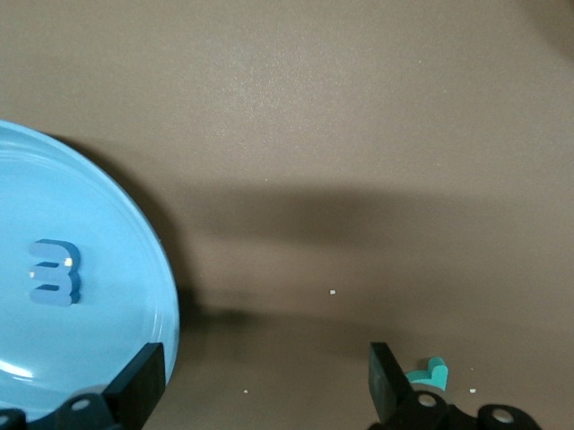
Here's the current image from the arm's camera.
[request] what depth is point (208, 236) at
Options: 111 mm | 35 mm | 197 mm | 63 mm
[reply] 197 mm
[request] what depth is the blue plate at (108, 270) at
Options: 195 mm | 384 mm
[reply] 195 mm
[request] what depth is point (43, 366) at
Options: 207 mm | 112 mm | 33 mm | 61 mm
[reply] 207 mm
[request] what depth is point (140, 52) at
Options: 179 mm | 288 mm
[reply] 179 mm
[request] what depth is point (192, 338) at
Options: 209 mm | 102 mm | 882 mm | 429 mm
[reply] 209 mm
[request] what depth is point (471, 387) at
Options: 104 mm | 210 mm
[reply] 210 mm
